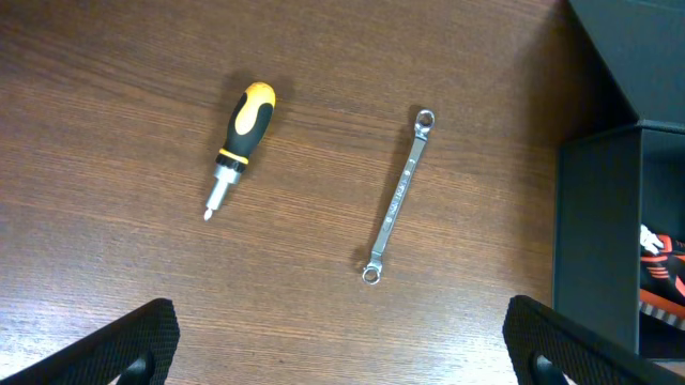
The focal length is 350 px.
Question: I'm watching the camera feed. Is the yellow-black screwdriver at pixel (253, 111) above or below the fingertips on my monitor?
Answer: above

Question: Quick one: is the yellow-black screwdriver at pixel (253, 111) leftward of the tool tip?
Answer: yes

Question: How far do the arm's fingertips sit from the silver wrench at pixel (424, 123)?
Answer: 263 mm

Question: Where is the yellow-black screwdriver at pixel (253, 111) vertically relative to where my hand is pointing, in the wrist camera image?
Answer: up 10 mm

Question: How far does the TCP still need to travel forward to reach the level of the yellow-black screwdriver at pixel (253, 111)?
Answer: 202 mm

